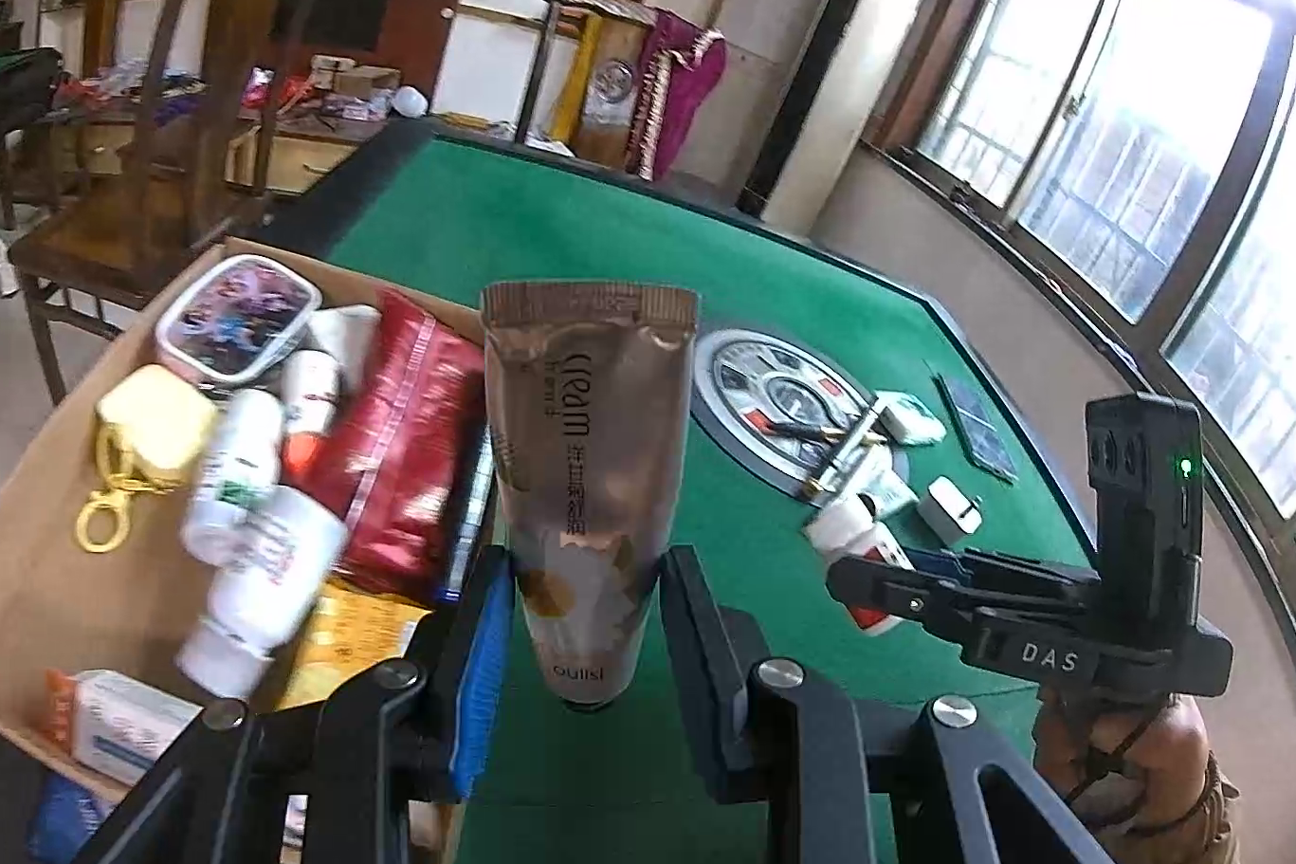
### Say how far the brown cream tube located at x=592, y=456 is from the red pouch located at x=402, y=456.
Approx. 17.2 cm

### teleop here, will the brown cream tube located at x=592, y=456 fit between the pads at 1 cm open?
No

### How far is the brown cream tube located at x=592, y=456 from where the picture was taken?
Approx. 10.2 cm

